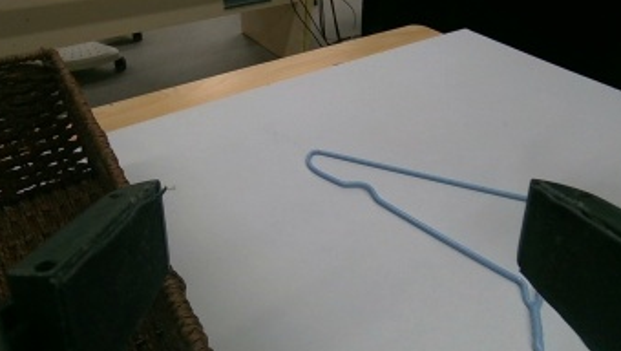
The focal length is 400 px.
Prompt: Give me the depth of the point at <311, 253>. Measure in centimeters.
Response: 30.3cm

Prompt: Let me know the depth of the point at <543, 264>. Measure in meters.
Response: 0.087m

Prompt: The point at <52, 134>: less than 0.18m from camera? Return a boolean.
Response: false

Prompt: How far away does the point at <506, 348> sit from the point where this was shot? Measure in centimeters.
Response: 25.4cm

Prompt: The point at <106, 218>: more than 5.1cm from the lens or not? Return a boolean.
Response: true

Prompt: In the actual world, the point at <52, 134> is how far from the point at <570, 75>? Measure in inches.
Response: 24.8in

